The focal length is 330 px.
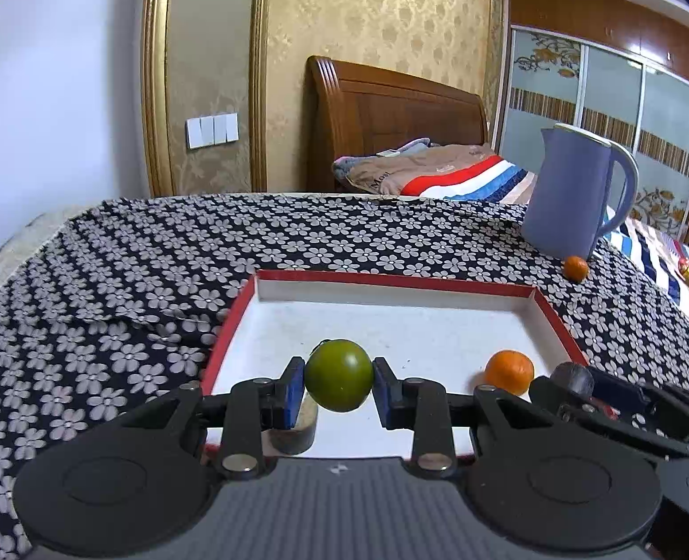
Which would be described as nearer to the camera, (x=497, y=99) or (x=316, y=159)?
(x=316, y=159)

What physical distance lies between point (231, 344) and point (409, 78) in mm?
1726

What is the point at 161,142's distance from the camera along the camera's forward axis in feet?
2.533

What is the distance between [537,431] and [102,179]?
108.4 cm

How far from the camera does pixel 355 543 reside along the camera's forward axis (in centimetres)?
4.0

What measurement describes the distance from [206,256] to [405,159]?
109.1 centimetres

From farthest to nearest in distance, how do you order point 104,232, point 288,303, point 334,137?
point 334,137 → point 104,232 → point 288,303

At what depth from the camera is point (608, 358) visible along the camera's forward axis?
29.6 cm

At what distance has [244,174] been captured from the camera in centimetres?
105.5

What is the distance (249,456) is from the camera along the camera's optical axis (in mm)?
61

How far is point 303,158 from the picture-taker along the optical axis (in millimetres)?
1273

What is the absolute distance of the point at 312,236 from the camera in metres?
0.493

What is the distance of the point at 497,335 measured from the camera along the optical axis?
1.054 ft

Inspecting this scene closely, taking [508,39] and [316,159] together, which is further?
[508,39]

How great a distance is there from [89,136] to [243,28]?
1.879 ft

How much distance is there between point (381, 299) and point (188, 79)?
87.7 cm

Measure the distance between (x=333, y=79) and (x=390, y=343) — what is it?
1.171 meters

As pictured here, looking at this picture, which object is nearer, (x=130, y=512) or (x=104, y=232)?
(x=130, y=512)

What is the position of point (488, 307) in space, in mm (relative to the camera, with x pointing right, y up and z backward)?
(165, -31, -355)

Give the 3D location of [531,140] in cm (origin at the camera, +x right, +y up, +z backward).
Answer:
(199.6, 149.0, -291.2)

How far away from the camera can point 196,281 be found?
1.208ft

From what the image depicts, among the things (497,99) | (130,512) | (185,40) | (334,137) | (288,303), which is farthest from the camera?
(497,99)

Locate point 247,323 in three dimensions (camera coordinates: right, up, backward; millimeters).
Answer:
(-92, -41, -302)
